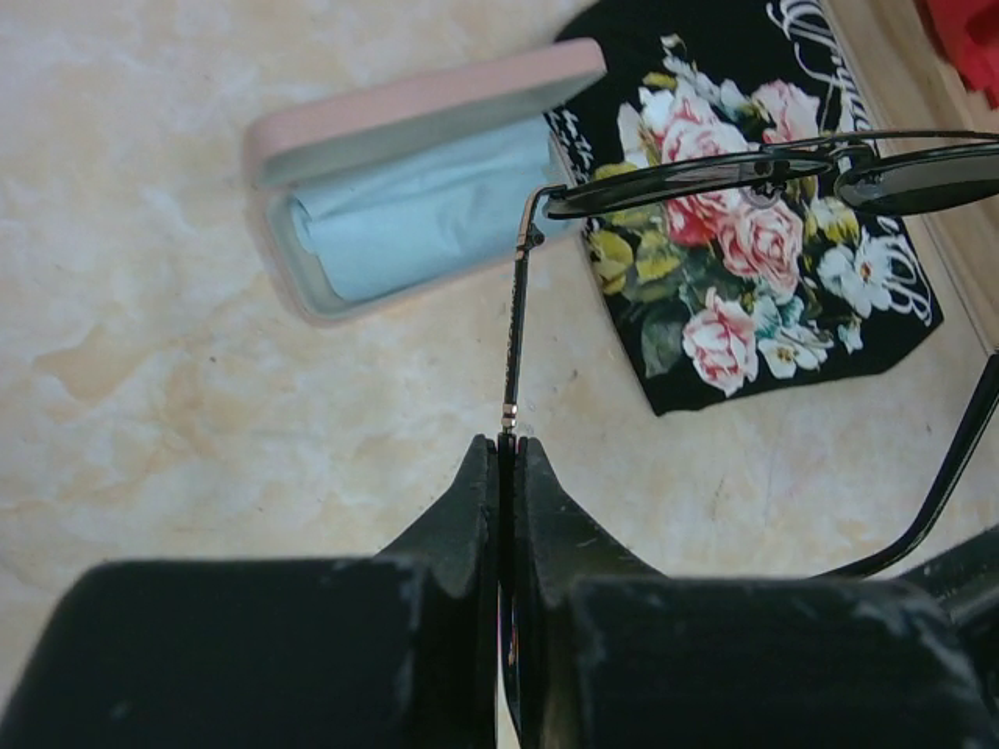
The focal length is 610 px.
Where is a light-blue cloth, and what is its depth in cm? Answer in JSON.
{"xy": [422, 217], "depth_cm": 30.9}
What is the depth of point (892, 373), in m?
0.429
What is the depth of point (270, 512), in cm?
27.6
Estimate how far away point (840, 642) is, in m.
0.031
